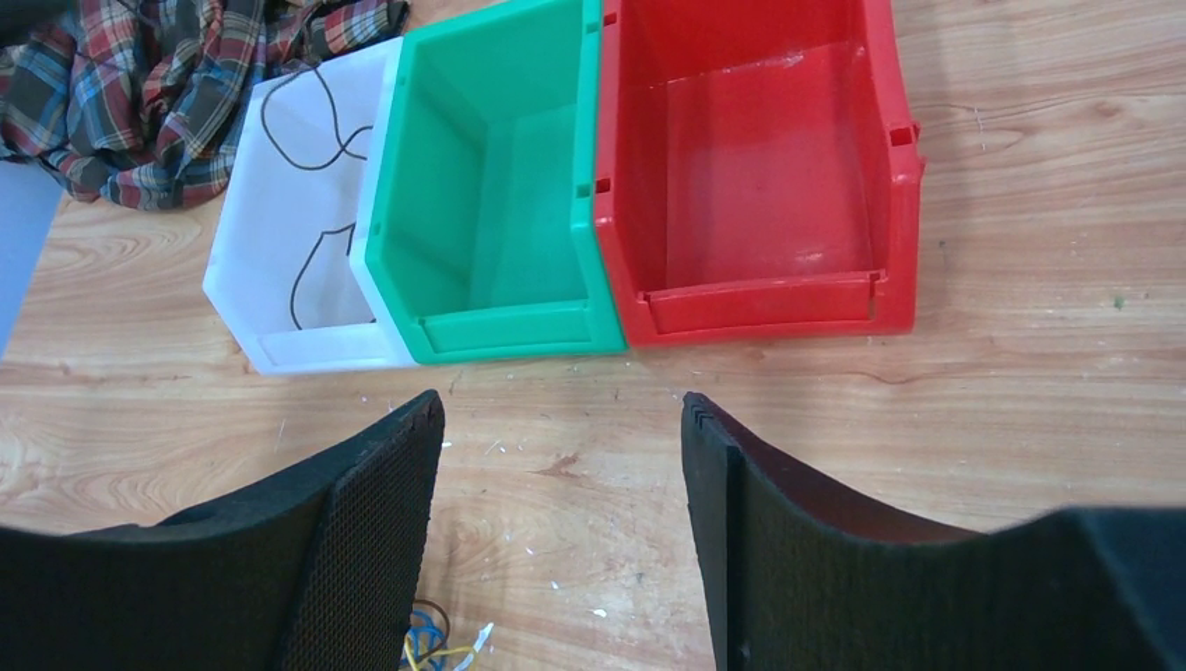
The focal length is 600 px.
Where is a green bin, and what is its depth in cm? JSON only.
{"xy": [483, 255], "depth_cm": 36.5}
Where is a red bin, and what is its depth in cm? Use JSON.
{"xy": [760, 161], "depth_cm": 31.3}
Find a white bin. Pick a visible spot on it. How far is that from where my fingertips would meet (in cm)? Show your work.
Where the fingertips would meet: at (563, 411), depth: about 14.9 cm
White bin: at (290, 203), depth: about 39.1 cm
Ahead = object depth - fingertip depth = 39.1 - 14.9 = 24.2 cm
Right of the fingertips: about -18.9 cm
Down from the fingertips: about -10.4 cm
Straight-line distance = sqrt(ahead^2 + right^2 + down^2) = sqrt(24.2^2 + (-18.9)^2 + (-10.4)^2) = 32.4 cm
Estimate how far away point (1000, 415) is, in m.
0.241
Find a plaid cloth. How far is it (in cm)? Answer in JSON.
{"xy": [125, 84], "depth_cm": 50.6}
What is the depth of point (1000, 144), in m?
0.271
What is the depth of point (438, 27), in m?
0.325
